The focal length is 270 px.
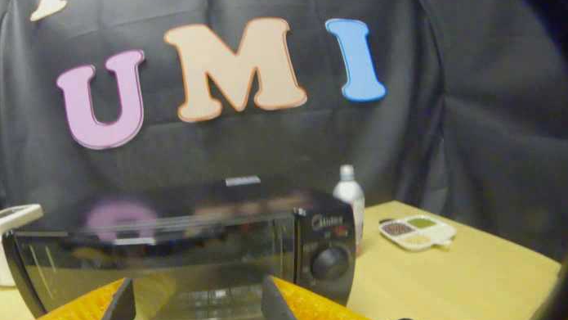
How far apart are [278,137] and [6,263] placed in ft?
2.43

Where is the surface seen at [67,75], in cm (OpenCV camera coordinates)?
(-62.2, -31.9, 57.7)

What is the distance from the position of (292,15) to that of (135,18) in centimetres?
47.3

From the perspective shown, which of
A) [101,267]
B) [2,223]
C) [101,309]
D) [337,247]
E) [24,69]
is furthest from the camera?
[24,69]

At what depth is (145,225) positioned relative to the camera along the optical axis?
0.623 feet

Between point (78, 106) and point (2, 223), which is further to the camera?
point (78, 106)

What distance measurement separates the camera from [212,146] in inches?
27.19

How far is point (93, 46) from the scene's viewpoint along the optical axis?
59.4 cm

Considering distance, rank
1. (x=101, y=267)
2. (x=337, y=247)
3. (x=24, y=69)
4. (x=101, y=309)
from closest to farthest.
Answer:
(x=101, y=309) < (x=101, y=267) < (x=337, y=247) < (x=24, y=69)

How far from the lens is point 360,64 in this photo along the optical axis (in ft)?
2.54

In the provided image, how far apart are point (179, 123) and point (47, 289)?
1.893 feet

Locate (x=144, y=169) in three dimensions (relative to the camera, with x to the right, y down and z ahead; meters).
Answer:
(-0.374, 0.025, 0.651)

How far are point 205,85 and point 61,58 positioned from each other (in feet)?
1.66

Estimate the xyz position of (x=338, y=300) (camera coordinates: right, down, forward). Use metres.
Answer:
(0.070, 0.165, 0.247)

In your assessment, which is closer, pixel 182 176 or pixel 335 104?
pixel 182 176

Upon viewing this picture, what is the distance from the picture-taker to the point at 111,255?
0.562 feet

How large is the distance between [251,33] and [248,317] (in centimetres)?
74.9

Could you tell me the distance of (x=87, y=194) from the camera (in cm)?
61.9

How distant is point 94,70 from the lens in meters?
0.60

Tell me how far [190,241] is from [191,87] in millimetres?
579

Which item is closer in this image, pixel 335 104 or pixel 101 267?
pixel 101 267

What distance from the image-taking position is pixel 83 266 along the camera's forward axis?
0.536 feet

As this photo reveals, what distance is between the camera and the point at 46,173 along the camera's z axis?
1.909ft
